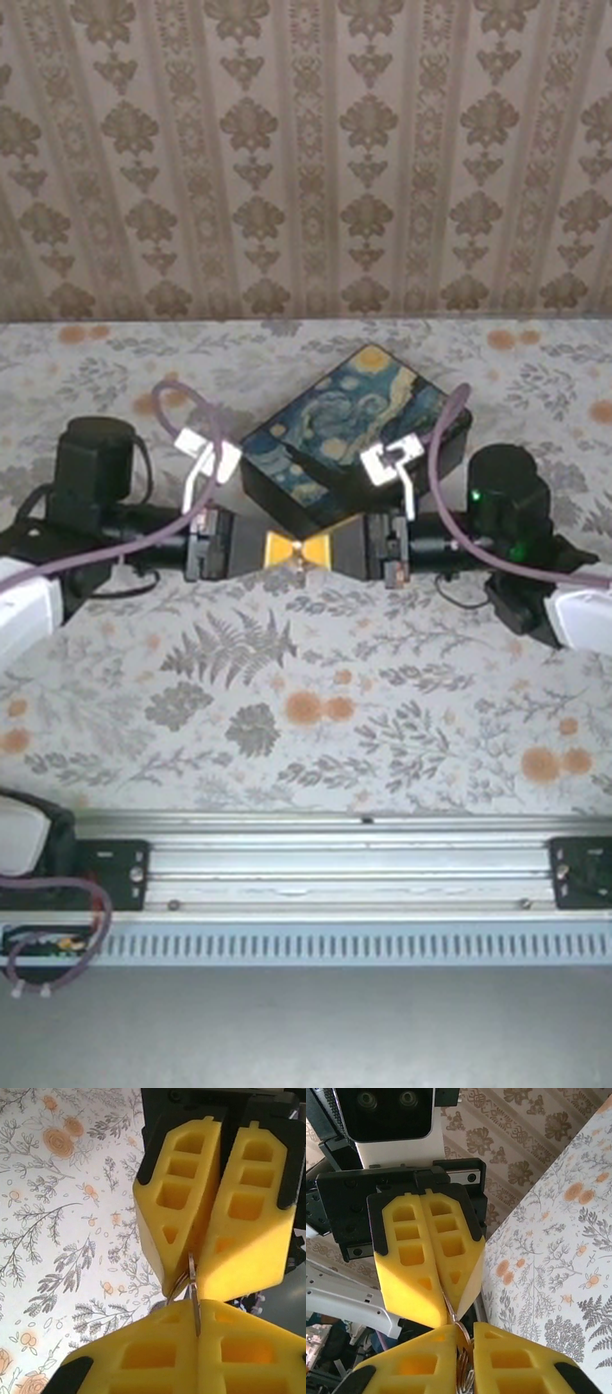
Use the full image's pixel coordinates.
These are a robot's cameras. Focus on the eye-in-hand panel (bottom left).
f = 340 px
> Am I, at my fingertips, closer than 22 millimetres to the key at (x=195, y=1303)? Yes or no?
Yes
